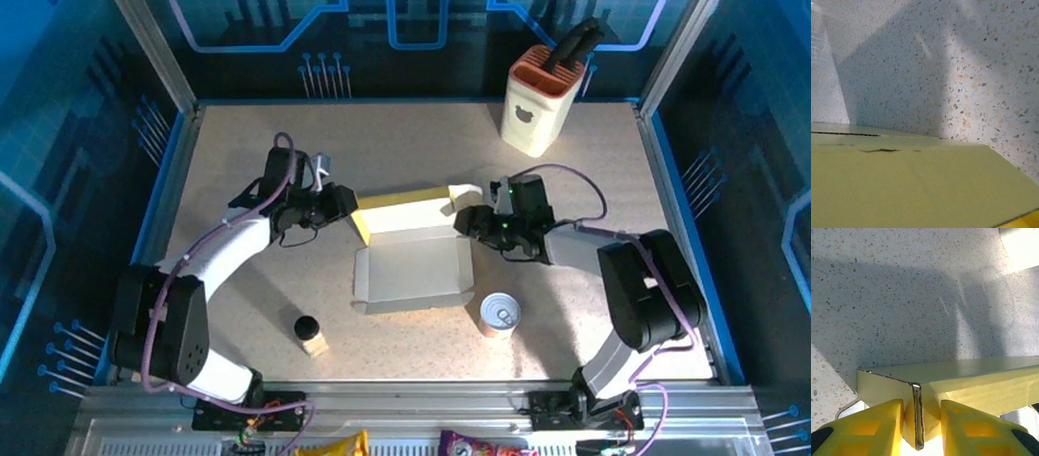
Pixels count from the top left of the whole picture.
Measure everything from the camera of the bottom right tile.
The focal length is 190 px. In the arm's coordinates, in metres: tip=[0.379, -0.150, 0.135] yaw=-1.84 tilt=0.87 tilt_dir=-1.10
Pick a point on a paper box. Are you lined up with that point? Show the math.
Paper box: pixel (980, 380)
Spot straight below the gripper: (921, 409)
Error right in the picture ≈ 0.038 m
Error up in the picture ≈ 0.013 m
Picture right, in the arm's axes = (cos(yaw), sin(yaw)) = (cos(-1.84), sin(-1.84)) = (-0.266, -0.964)
Picture up, in the arm's axes = (-sin(yaw), cos(yaw)) = (0.964, -0.266)
Move = error right · picture right + error up · picture up = 0.038 · (-0.266, -0.964) + 0.013 · (0.964, -0.266) = (0.002, -0.040) m
Target = tip + move = (0.379, -0.150) + (0.002, -0.040) = (0.381, -0.190) m
Length of the move = √(0.002² + (-0.040)²) = 0.040 m
Lined up (within 0.02 m)? 0.040 ≥ 0.02, so no
